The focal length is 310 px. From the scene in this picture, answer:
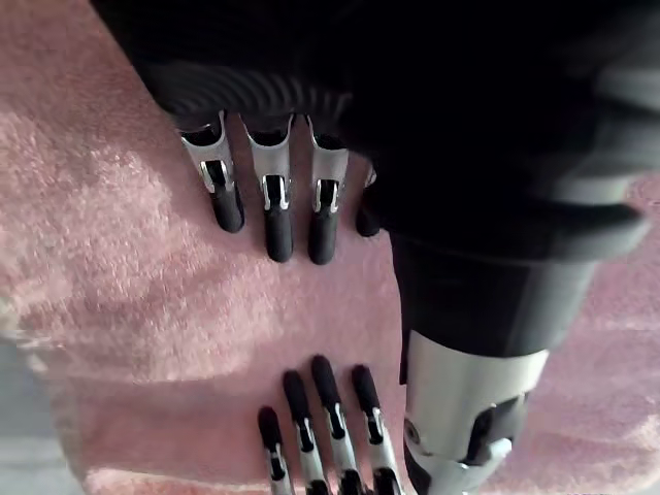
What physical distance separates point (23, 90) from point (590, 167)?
153mm

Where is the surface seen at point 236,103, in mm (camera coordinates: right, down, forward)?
(-22, -35, 70)

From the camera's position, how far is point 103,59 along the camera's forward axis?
3.84 inches

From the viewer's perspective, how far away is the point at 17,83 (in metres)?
0.097

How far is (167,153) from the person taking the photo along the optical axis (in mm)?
117

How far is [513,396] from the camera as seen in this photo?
6.7 centimetres

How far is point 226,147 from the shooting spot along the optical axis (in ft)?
0.346

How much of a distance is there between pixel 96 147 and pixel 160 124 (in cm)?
2.4

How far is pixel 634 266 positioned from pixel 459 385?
127 millimetres

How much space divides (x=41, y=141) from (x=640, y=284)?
0.809 ft

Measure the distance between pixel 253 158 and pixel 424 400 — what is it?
96 mm

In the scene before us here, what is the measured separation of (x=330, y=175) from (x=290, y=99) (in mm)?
56

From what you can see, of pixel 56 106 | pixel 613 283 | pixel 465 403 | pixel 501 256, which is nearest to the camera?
pixel 501 256

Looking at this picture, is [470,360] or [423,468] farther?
[423,468]

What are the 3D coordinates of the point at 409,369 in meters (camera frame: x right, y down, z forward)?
(0.018, 0.028, 0.078)

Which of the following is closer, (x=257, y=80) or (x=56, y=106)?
(x=257, y=80)

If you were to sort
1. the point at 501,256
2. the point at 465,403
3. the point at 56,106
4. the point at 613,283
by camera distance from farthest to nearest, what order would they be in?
the point at 613,283 → the point at 56,106 → the point at 465,403 → the point at 501,256

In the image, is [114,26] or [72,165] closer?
[114,26]

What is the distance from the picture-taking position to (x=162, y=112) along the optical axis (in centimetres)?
11.0

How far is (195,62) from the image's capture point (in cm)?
6.2

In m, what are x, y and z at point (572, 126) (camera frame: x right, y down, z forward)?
(0.033, -0.018, 0.043)

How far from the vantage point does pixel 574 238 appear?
48 millimetres

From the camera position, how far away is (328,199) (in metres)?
0.129
